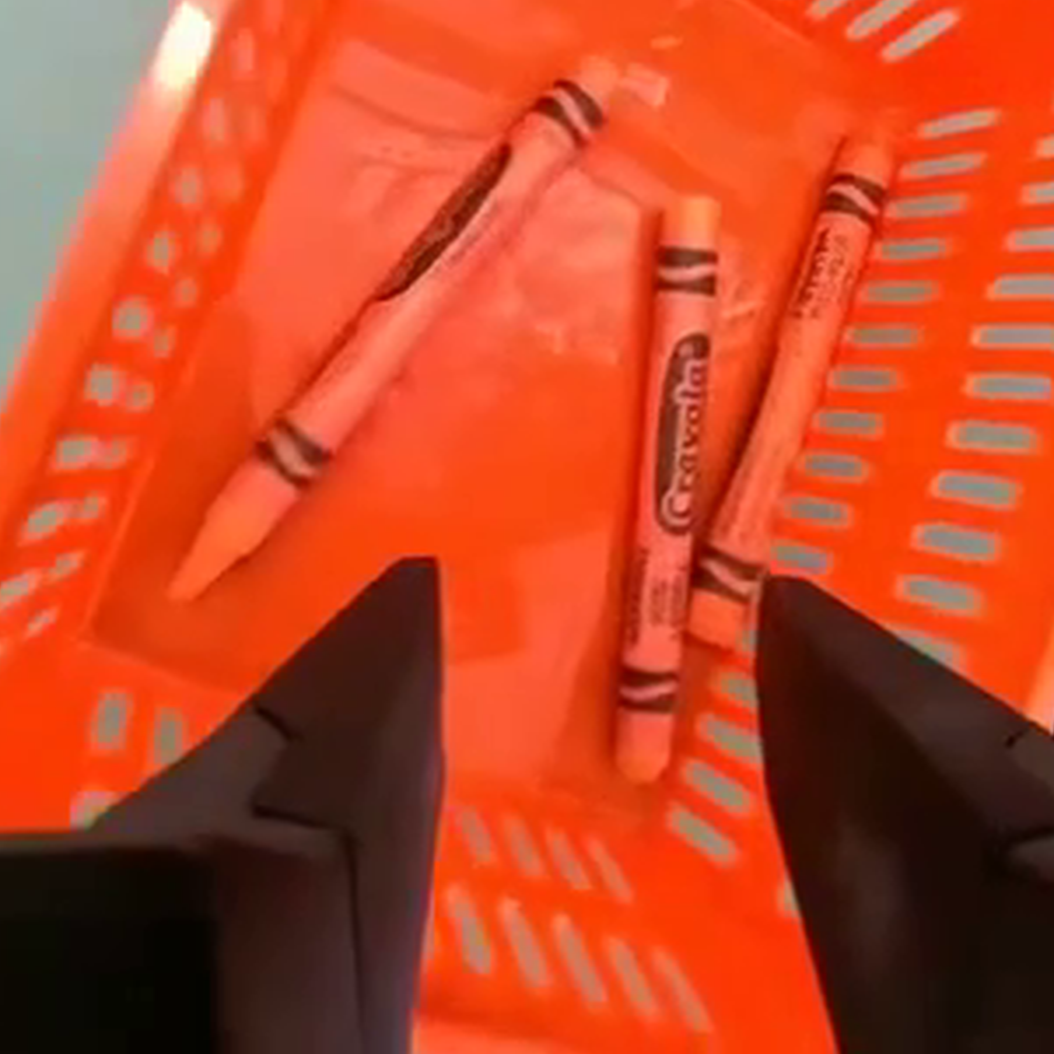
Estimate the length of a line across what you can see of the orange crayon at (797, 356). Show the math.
Physical size ≈ 8.0 cm
Opposite edges: (703, 643), (869, 141)
Size in the image = sqrt((869 - 703)^2 + (643 - 141)^2) = 529 px
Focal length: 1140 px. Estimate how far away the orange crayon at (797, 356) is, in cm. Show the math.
Distance = focal length * physical size / size in the image = 1140 * 8.0 / 529 = 17.2 cm
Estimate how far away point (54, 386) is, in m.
0.09
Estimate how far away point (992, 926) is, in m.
0.07
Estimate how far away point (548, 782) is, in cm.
16.6
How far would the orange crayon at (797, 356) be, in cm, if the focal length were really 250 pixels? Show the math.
Distance = focal length * physical size / size in the image = 250 * 8.0 / 529 = 3.8 cm
